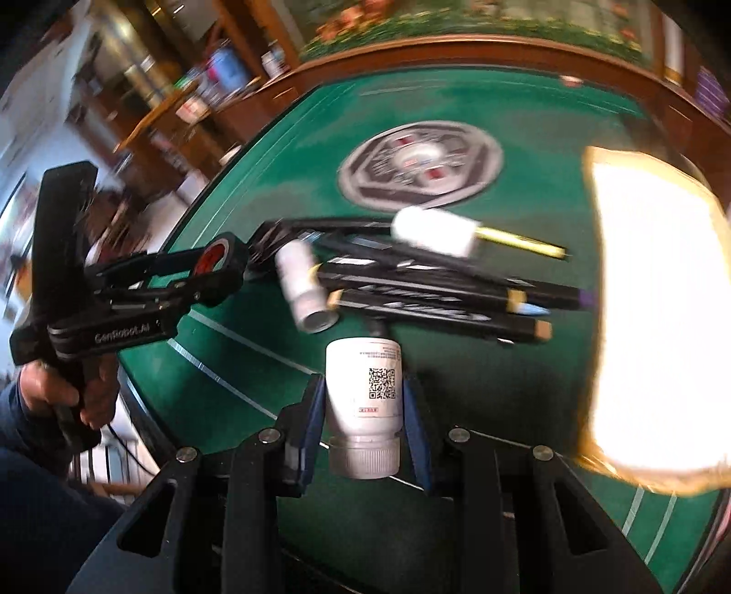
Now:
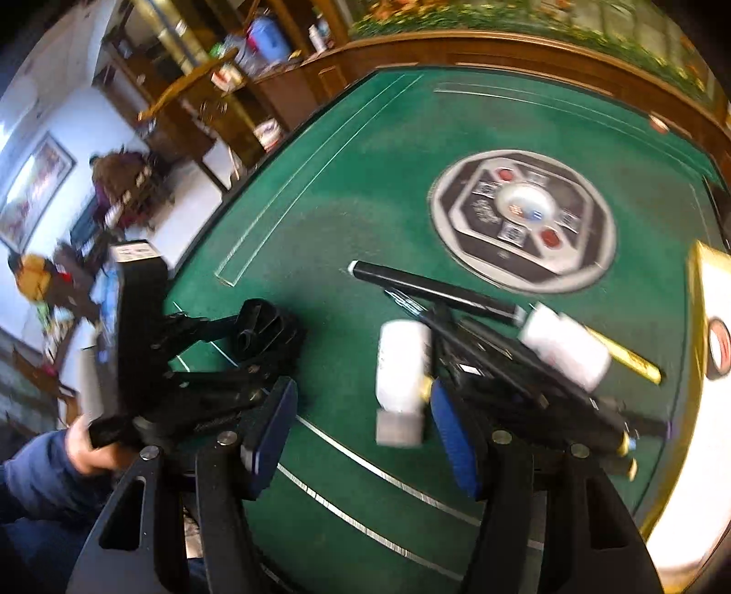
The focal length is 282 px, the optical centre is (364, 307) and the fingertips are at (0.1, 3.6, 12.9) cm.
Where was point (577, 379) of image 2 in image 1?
[445, 250]
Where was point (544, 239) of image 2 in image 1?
[431, 175]
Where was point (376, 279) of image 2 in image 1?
[291, 225]
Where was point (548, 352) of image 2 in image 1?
[416, 239]
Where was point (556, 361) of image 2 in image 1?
[424, 242]
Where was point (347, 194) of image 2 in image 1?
[282, 181]
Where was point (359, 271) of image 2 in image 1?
[282, 223]
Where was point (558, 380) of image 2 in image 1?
[431, 257]
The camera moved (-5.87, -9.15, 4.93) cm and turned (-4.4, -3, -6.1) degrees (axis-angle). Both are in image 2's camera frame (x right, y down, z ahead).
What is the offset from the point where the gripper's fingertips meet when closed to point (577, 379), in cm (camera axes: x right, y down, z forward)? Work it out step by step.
In image 1: (445, 250)
Lens distortion: too large to triangulate
Estimated depth ≈ 13.5 cm
Right of the camera ≈ 13.4 cm
Down from the camera ≈ 4.5 cm
From the fingertips = (right, down, depth) − fingertips = (13.4, 4.5, 13.5) − (0.1, 3.6, 12.9) = (13.3, 0.9, 0.6) cm
Between the fingers? no
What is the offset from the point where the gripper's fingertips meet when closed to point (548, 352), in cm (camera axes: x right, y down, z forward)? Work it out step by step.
In image 1: (416, 239)
Lens distortion: too large to triangulate
Estimated depth ≈ 14.8 cm
Right of the camera ≈ 11.6 cm
Down from the camera ≈ 2.8 cm
From the fingertips = (right, down, depth) − fingertips = (11.6, 2.8, 14.8) − (0.1, 3.6, 12.9) = (11.5, -0.8, 1.9) cm
Between the fingers? no
